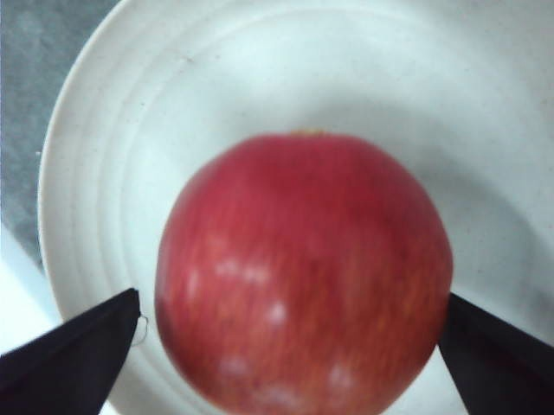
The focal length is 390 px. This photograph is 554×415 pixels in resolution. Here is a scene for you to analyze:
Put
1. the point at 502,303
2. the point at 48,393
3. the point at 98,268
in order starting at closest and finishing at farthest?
1. the point at 48,393
2. the point at 502,303
3. the point at 98,268

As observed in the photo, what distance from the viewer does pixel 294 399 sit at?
0.084 metres

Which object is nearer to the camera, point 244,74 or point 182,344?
point 182,344

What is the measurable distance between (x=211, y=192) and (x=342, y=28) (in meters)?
0.076

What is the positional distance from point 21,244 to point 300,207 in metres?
0.168

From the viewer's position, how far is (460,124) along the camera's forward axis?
126mm

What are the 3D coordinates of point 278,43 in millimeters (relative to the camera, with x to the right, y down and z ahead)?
(-2, -55, 132)

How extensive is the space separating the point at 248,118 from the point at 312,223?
0.071 metres

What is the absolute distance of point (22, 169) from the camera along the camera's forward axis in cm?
18.0

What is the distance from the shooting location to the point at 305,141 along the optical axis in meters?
0.100

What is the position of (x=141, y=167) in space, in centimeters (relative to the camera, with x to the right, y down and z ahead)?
(-5.5, -1.5, 15.1)

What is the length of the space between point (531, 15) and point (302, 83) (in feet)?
0.234

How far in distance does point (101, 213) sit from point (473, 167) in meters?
0.137

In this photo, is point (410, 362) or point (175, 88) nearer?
point (410, 362)

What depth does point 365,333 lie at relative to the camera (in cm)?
8.2

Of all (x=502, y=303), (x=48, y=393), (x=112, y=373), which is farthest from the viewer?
(x=502, y=303)

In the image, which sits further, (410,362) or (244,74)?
(244,74)

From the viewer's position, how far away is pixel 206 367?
0.287 ft

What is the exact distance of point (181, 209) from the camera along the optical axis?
9.8 centimetres

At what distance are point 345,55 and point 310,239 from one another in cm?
7.7

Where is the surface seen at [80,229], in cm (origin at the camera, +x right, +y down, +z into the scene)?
(-8.1, 0.9, 15.6)

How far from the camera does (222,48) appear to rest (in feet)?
0.438

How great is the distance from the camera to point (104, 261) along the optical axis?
0.161 metres
